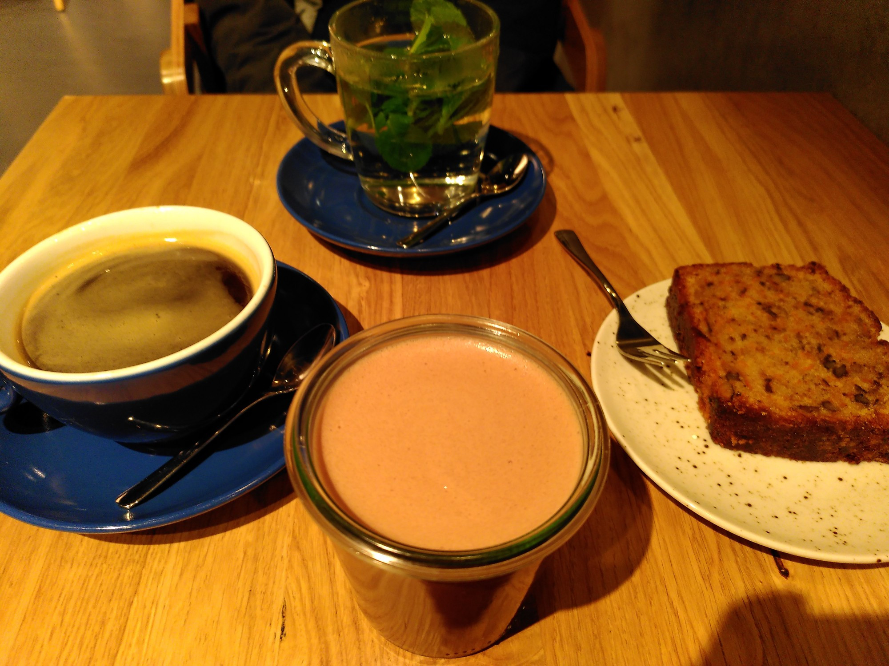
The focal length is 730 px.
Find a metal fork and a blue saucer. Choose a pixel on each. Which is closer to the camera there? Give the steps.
Metal fork: at (626, 325), depth ≈ 34.0 cm
Blue saucer: at (378, 228), depth ≈ 41.1 cm
Comparison: 34.0 < 41.1
Closer to the camera: metal fork
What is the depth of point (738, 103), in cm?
56.1
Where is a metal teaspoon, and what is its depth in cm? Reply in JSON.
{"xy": [278, 386], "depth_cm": 29.3}
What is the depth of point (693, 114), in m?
0.547
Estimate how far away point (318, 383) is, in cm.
24.3
